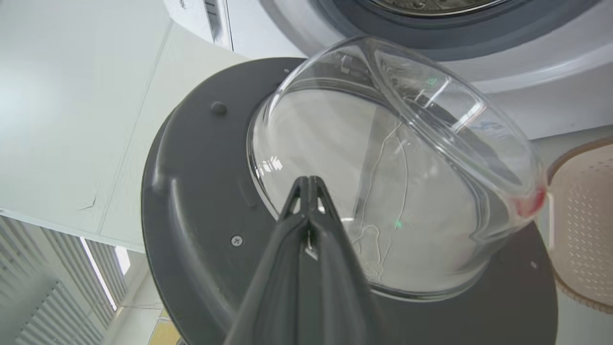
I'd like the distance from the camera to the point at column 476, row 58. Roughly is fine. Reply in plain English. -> From the lens, the point at column 476, row 58 is about 37 centimeters away.
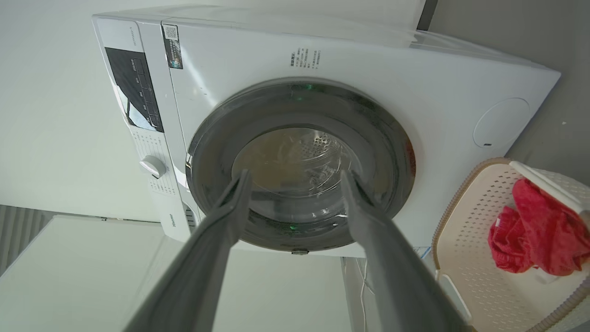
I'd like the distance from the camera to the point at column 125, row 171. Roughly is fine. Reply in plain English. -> From the lens, the point at column 125, row 171 is about 127 centimeters away.
